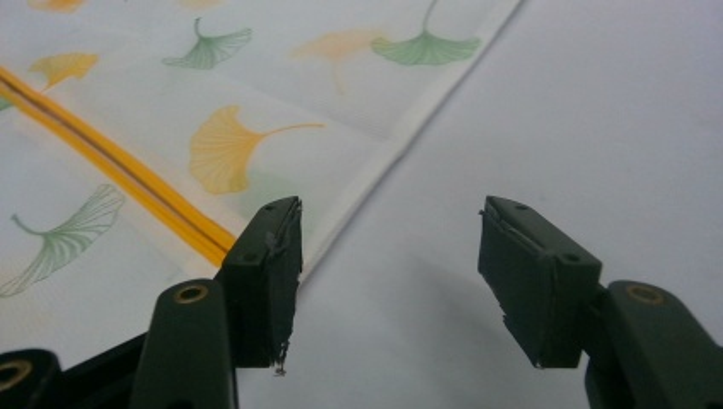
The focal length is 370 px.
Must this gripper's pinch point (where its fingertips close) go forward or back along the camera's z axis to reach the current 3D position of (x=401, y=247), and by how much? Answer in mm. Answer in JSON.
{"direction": "forward", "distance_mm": 23}

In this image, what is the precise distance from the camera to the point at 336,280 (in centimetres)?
13.1

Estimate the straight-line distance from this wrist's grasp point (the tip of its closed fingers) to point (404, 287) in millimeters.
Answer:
27

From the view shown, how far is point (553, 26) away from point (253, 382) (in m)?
0.22

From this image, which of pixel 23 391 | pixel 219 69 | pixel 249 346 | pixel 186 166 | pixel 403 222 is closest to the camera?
pixel 23 391

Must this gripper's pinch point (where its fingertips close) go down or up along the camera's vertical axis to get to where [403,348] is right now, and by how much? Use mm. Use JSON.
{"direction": "down", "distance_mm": 39}

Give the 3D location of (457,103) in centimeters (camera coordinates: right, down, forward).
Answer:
(4.5, -4.7, 17.1)

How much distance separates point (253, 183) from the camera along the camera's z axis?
0.521ft

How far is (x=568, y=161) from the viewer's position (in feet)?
0.49

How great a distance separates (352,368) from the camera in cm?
11.4

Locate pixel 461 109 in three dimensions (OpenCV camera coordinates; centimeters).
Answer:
(4.6, -4.3, 16.9)

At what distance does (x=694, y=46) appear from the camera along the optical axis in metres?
0.18

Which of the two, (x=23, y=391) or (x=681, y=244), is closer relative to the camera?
(x=23, y=391)

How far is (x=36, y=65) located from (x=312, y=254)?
0.789 ft

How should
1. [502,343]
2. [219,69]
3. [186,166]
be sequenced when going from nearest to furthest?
[502,343] → [186,166] → [219,69]

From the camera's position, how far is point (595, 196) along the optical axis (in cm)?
13.8

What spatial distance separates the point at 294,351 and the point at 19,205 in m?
0.15

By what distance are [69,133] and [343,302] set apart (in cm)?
17.6

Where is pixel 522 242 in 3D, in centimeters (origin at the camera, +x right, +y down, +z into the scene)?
(3.4, 0.8, 7.8)

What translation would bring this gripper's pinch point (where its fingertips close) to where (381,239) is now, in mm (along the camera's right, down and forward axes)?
(-1, 7, 25)

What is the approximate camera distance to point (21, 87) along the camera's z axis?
0.22 metres

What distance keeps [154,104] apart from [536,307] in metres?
0.20

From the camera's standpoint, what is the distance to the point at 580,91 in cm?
16.8

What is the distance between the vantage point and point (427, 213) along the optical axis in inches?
5.59

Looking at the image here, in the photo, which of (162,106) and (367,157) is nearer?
(367,157)

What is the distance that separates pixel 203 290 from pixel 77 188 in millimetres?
147

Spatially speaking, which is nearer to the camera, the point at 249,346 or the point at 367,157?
the point at 249,346
